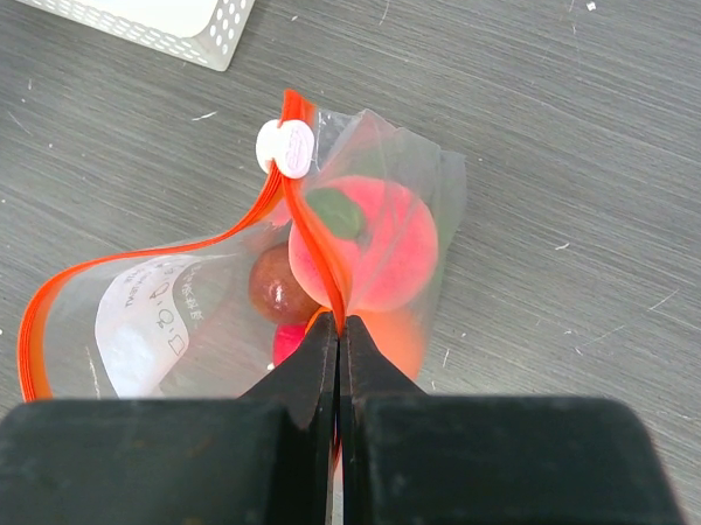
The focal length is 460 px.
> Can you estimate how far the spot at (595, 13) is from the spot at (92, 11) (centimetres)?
42 cm
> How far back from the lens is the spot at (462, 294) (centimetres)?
40 cm
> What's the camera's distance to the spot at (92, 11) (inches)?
15 in
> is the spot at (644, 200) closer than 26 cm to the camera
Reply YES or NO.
NO
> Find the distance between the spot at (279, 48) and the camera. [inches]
17 in
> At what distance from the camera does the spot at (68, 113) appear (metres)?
0.44 m
